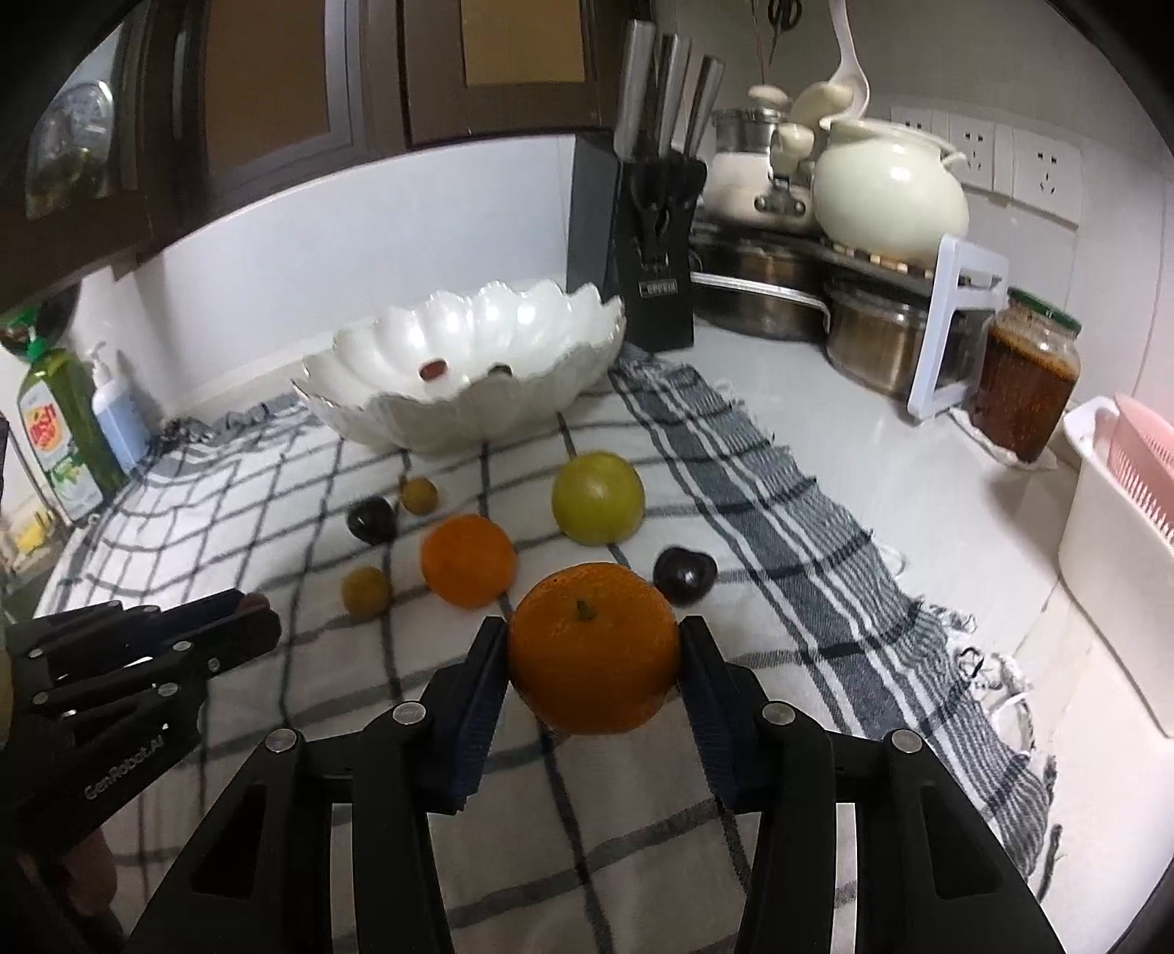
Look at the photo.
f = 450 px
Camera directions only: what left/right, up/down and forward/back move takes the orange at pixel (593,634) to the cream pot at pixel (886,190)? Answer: 9.2 inches to the right, 11.1 inches up and 5.4 inches forward.
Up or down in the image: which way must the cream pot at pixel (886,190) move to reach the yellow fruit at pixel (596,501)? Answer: Down.
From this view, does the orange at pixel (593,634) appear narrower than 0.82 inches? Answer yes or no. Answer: No.
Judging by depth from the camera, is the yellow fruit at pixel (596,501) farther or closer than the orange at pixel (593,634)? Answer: Farther.
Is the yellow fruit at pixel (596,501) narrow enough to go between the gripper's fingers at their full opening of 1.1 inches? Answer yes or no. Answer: No.
